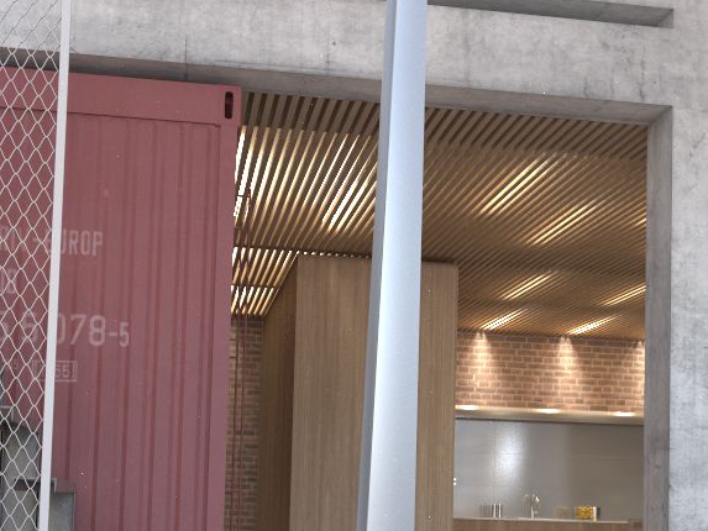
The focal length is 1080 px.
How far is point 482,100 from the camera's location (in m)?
6.34

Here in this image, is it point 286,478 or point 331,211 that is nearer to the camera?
point 331,211

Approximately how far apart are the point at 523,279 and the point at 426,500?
260cm

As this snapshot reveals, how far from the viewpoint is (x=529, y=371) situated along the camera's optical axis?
14133 millimetres

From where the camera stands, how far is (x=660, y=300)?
6.24m

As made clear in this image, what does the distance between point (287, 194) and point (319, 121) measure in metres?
1.47

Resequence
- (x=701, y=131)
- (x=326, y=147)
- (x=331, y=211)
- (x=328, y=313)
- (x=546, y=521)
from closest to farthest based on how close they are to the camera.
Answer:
(x=701, y=131)
(x=326, y=147)
(x=331, y=211)
(x=328, y=313)
(x=546, y=521)

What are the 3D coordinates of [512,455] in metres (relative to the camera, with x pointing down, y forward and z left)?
(2.36, 13.42, -1.98)

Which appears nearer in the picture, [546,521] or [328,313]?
[328,313]

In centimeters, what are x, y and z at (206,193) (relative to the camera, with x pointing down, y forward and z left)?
(-38, 592, 79)

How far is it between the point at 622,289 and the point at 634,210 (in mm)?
3049

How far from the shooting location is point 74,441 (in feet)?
18.1

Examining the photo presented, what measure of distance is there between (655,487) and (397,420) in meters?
4.62

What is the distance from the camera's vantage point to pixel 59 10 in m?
5.87

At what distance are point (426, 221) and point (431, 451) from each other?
215 centimetres

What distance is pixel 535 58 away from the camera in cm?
626

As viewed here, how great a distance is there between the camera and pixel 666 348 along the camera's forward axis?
609 centimetres

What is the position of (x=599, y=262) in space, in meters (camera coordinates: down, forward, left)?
(-0.02, 10.13, -2.26)

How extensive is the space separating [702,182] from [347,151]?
2.24 m

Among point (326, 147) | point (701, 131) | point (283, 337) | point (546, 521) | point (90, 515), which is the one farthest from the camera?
point (546, 521)

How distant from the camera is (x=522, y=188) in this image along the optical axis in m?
7.95

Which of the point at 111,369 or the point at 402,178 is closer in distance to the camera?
the point at 402,178

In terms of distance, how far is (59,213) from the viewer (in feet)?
15.2
